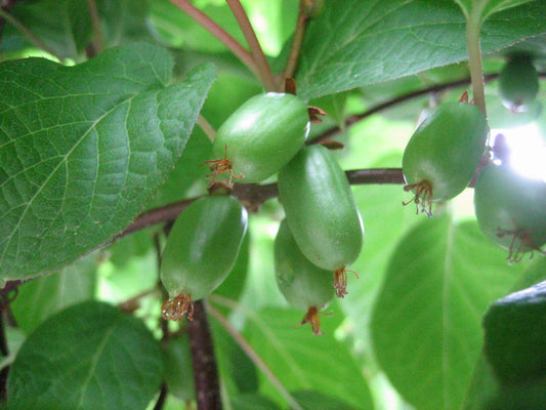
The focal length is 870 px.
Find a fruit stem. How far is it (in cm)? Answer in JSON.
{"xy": [475, 56], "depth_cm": 16.0}
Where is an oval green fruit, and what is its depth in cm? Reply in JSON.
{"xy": [322, 211], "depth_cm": 15.3}
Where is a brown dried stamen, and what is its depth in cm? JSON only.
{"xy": [519, 244], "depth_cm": 15.3}
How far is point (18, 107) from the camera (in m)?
0.153
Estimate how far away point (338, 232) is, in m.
0.151
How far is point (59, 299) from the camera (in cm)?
23.9
